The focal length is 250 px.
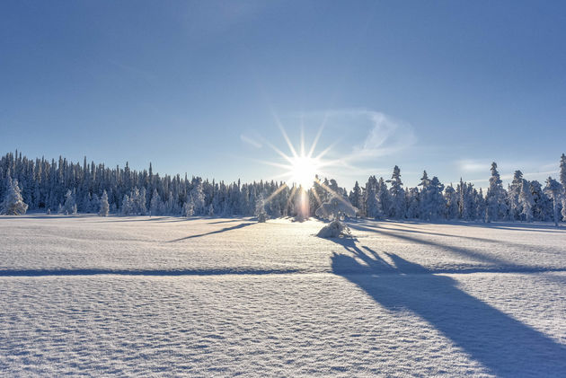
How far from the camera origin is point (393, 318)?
6.43 metres

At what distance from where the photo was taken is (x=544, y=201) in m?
76.7

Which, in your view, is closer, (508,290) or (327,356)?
(327,356)

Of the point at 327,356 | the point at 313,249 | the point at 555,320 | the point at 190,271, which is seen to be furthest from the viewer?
the point at 313,249

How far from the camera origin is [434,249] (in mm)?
17484

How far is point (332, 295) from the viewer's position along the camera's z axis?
8047 millimetres

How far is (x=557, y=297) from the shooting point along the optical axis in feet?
26.3

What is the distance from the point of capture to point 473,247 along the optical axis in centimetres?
1809

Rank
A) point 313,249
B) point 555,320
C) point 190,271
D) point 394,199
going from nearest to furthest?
point 555,320
point 190,271
point 313,249
point 394,199

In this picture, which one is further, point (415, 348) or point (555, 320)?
point (555, 320)

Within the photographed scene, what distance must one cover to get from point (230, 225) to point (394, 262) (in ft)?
104

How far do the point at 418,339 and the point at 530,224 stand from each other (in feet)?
241

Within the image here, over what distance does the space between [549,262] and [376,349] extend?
14511mm

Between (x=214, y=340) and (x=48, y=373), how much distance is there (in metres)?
2.73

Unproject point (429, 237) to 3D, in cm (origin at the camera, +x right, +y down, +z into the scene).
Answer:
(1489, 492, 2538)

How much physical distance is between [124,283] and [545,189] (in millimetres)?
72607

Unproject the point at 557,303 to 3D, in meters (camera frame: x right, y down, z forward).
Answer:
(8.27, 3.44, 7.54)

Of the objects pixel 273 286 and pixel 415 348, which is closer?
pixel 415 348

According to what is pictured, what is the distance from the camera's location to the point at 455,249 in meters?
17.4

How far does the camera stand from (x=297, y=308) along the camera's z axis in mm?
7004

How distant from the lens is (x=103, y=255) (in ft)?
44.0

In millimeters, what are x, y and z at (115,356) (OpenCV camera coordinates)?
(-3146, 3154, 4699)

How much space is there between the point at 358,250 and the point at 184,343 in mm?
13909
